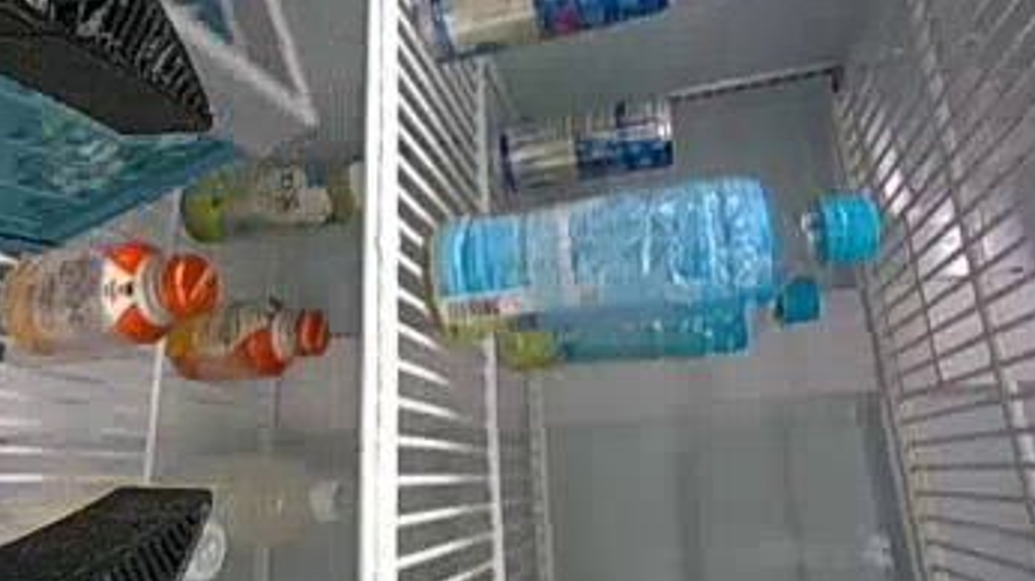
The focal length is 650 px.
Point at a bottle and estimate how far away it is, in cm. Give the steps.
Pixel: (91, 297)
Edge pixels: (1, 309), (217, 282)
Size in the image = √((217 − 1)² + (309 − 282)²) = 218 px
Physical size ≈ 13.8 cm
Depth = focal length × physical size ÷ size in the image = 650 × 13.8 ÷ 218 = 41.1 cm
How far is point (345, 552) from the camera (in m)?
0.612
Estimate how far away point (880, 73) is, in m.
0.472
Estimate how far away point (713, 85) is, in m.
0.580
